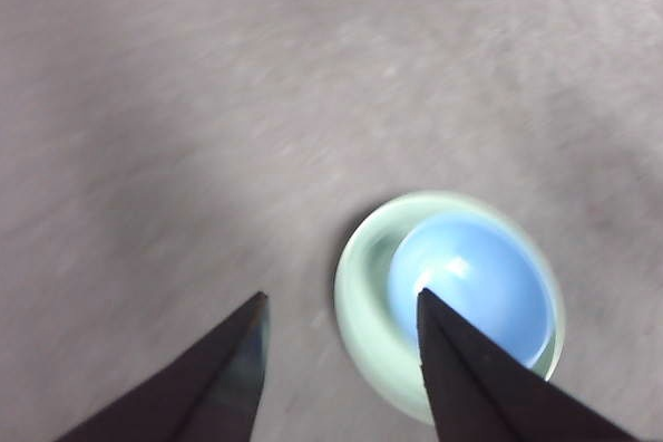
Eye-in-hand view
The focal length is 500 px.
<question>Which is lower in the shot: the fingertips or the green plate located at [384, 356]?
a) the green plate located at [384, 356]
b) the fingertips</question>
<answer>a</answer>
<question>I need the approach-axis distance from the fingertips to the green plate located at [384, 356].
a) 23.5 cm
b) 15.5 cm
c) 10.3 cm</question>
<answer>a</answer>
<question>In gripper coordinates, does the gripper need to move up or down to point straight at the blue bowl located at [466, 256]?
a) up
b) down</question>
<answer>b</answer>
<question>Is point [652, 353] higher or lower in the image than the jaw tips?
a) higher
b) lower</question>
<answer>b</answer>
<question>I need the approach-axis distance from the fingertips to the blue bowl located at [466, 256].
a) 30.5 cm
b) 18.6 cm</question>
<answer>a</answer>
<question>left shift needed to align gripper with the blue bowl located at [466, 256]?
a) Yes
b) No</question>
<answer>b</answer>
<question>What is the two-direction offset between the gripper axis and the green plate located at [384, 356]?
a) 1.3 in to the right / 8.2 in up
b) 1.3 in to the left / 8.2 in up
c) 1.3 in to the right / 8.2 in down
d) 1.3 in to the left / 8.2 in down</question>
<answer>c</answer>
